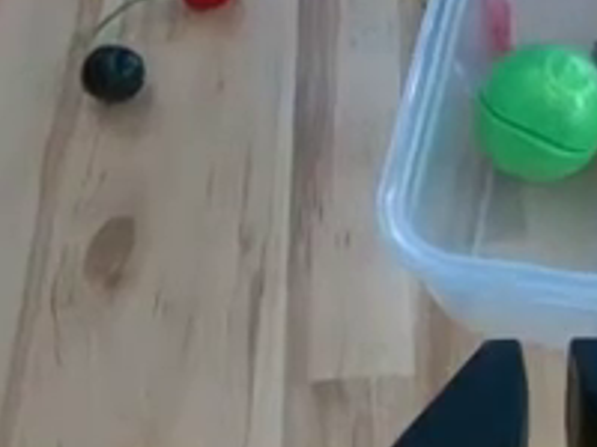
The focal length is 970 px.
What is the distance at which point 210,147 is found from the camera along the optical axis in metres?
0.40

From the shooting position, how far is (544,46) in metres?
0.37

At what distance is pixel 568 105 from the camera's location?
35.7 cm

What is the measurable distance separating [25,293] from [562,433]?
19.7cm

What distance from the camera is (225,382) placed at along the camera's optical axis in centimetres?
33.7

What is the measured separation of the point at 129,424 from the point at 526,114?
18.0cm

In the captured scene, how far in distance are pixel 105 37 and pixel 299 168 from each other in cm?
12.0

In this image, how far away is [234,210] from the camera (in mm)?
378

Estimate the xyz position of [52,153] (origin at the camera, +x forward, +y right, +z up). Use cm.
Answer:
(40.7, -9.6, 2.8)

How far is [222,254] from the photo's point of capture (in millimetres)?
367

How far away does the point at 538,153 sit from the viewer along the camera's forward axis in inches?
14.23

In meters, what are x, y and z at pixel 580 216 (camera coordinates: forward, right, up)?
(0.351, 0.105, 0.003)

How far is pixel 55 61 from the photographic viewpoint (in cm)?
43.8

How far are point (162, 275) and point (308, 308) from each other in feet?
0.19

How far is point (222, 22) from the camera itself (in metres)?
0.44

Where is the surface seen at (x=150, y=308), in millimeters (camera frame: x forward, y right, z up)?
(358, -50, -30)
